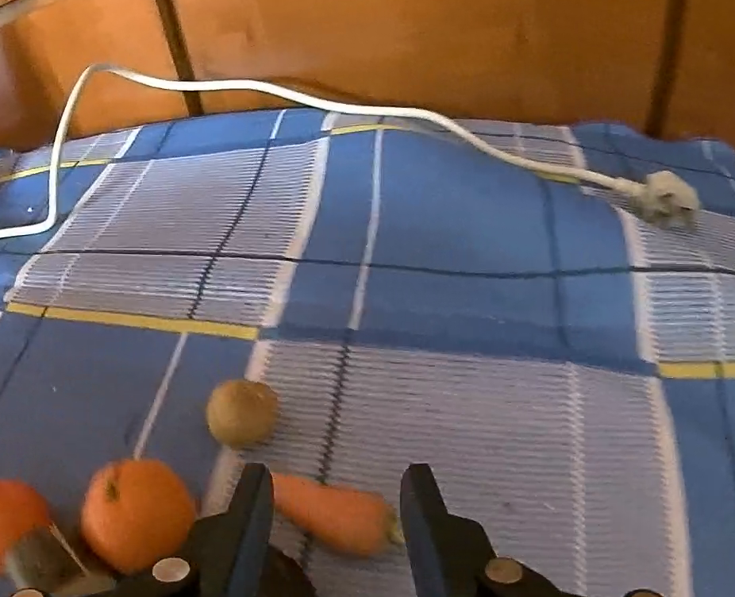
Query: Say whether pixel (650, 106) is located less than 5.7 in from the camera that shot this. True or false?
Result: False.
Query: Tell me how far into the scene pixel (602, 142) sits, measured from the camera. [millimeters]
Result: ~323 mm.
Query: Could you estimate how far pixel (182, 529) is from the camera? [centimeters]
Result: ~13.3 cm.
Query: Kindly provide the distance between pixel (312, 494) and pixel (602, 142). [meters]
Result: ~0.318 m.
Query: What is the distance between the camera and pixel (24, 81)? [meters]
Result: ~0.365 m.
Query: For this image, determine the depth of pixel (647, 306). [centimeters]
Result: ~20.0 cm.
